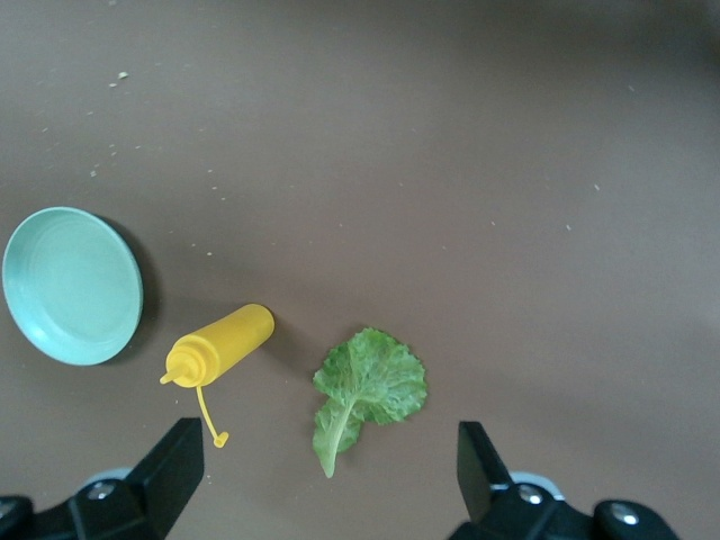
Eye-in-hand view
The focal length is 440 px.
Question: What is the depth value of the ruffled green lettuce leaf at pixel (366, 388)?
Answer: Approx. 47.7 centimeters

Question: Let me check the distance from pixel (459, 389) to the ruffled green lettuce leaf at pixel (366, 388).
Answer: Approx. 10.2 centimeters

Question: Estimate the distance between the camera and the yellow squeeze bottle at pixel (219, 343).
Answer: Approx. 39.6 centimeters

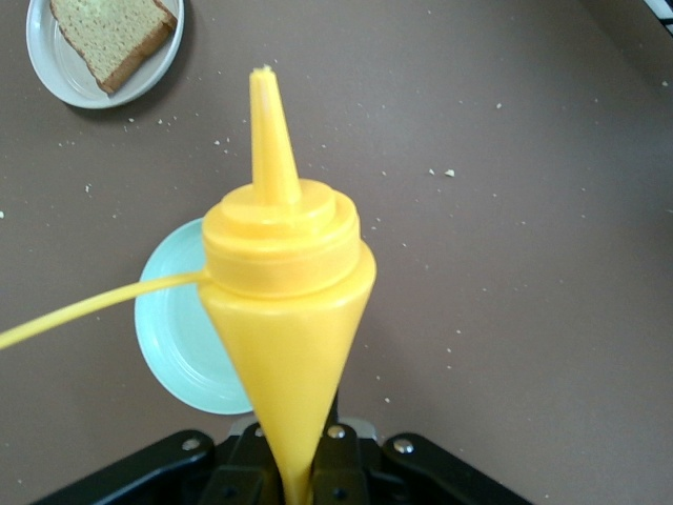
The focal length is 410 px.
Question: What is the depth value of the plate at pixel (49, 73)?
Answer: Approx. 46.7 centimeters

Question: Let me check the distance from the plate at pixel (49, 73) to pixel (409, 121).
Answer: Approx. 41.7 centimeters

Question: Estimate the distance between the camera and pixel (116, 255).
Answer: Approx. 46.3 centimeters

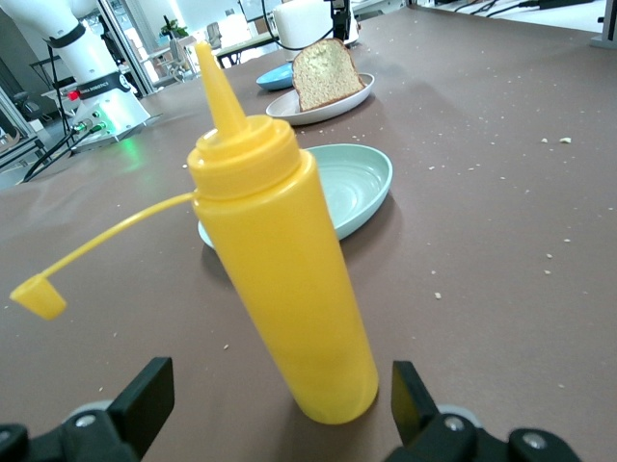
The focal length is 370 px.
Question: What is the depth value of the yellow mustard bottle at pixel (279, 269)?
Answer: Approx. 13.0 centimeters

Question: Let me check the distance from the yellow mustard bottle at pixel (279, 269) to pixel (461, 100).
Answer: Approx. 47.7 centimeters

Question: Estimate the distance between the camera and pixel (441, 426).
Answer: Approx. 10.2 centimeters

